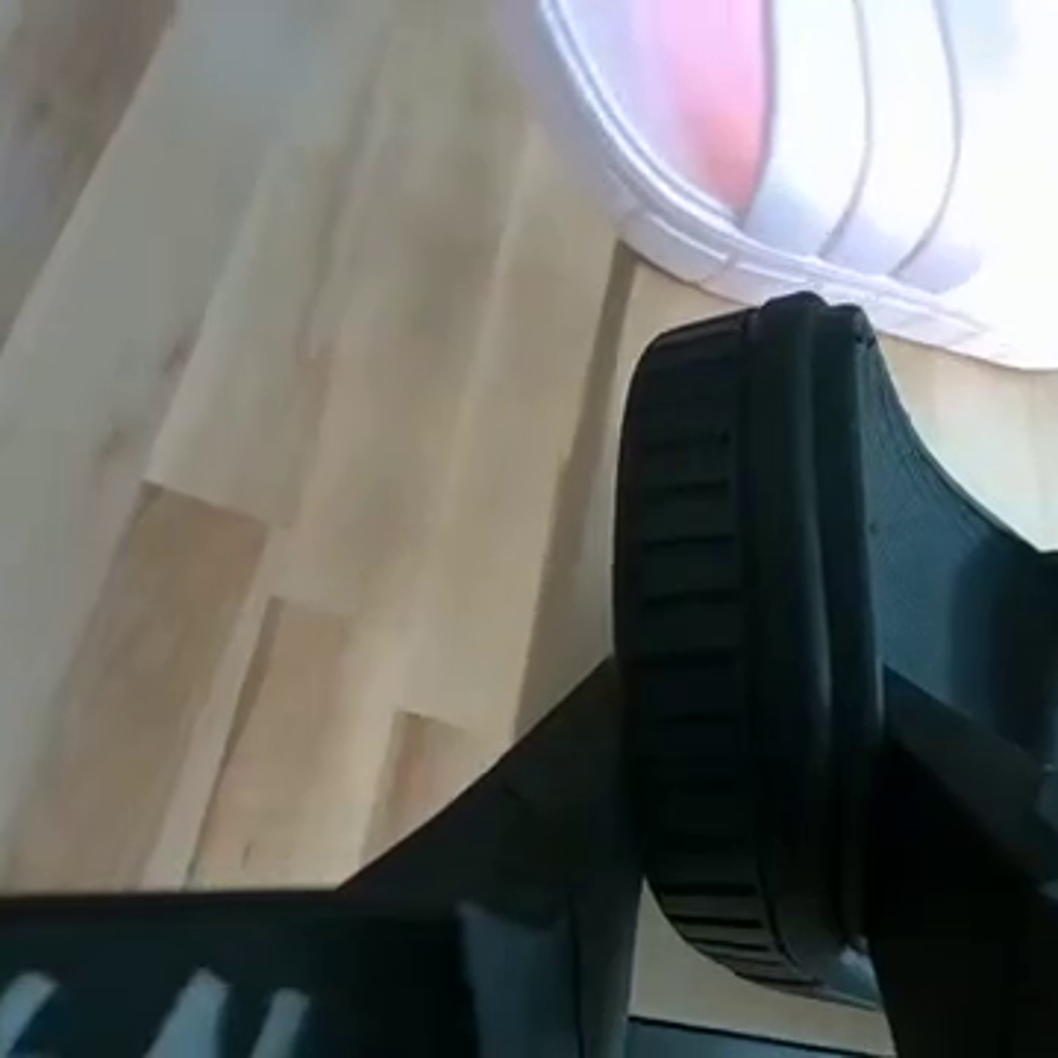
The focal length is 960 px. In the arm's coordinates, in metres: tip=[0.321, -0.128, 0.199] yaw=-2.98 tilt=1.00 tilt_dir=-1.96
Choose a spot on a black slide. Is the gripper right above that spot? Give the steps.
Black slide: pixel (827, 589)
Where the gripper would land: (208, 856)
Gap right in the picture ≈ -0.016 m (measured in the arm's xy plane; from this camera angle, the point appears right of the landing spot)
Gap up in the picture ≈ 0.001 m
Picture right, in the arm's axes = (cos(yaw), sin(yaw)) = (cos(-2.98), sin(-2.98)) = (-0.987, -0.161)
Picture up, in the arm's axes = (-sin(yaw), cos(yaw)) = (0.161, -0.987)
Move = gap right × picture right + gap up × picture up = -0.016 × (-0.987, -0.161) + 0.001 × (0.161, -0.987) = (0.016, 0.002) m
Target = tip + move = (0.321, -0.128) + (0.016, 0.002) = (0.337, -0.126) m
Length of the move = √(0.016² + 0.002²) = 0.016 m
Lined up (within 0.02 m)? 0.016 < 0.02, so yes
